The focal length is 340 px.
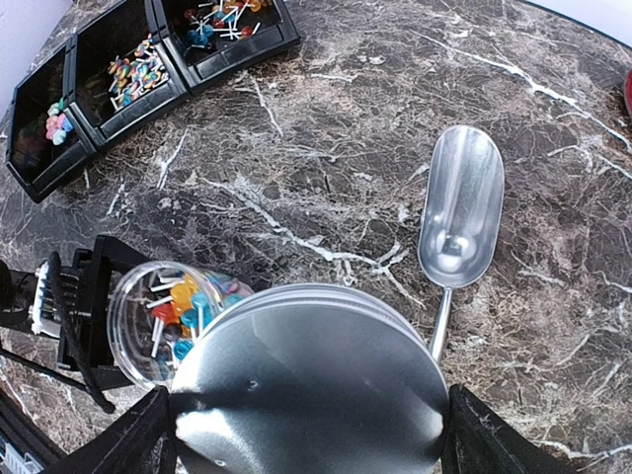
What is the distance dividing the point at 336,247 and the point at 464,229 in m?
0.105

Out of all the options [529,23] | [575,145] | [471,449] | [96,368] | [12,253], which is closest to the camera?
[471,449]

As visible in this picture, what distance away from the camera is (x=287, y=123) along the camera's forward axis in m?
0.308

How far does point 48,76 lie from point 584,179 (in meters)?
0.648

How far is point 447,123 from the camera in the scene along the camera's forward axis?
280 mm

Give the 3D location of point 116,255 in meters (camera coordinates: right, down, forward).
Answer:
(-0.150, 0.014, 0.237)

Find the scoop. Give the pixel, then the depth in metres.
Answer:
(462, 212), 0.212 metres

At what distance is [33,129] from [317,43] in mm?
391

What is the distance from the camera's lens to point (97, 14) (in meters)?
0.434

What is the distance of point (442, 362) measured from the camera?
0.790 ft

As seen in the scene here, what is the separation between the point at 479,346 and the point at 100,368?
0.293 meters

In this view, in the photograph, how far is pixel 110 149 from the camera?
34.6 cm

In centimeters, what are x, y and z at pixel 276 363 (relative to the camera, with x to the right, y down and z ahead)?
(-0.8, 3.4, 8.6)

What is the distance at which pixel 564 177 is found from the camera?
0.250 m

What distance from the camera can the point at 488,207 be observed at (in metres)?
0.209

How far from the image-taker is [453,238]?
21.6 cm

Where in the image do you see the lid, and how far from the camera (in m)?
[306, 380], 0.085 m

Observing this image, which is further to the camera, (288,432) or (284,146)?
(284,146)

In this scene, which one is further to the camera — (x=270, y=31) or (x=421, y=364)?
(x=270, y=31)
